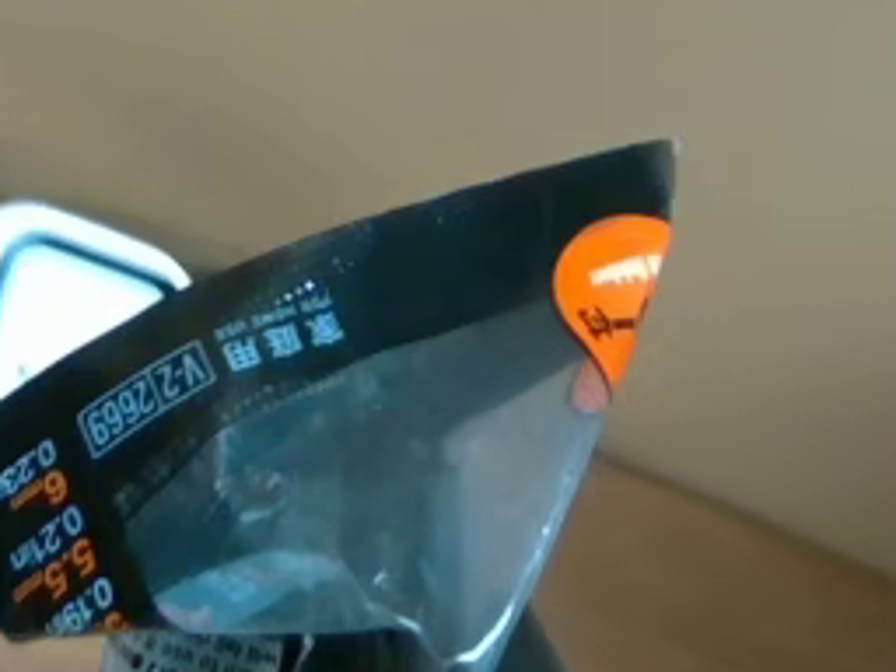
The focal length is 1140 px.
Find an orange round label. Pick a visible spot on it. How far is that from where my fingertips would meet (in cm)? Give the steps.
Where the fingertips would meet: pixel (428, 660), depth ≈ 9.5 cm
Orange round label: pixel (614, 257), depth ≈ 9.8 cm
Ahead = object depth - fingertip depth = 9.8 - 9.5 = 0.3 cm
Right of the fingertips ≈ 1.6 cm
Down from the fingertips ≈ -3.4 cm
Straight-line distance = sqrt(ahead^2 + right^2 + down^2) = sqrt(0.3^2 + 1.6^2 + (-3.4)^2) = 3.8 cm
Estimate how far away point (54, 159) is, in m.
0.492
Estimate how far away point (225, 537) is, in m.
0.095
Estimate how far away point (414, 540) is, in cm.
9.2
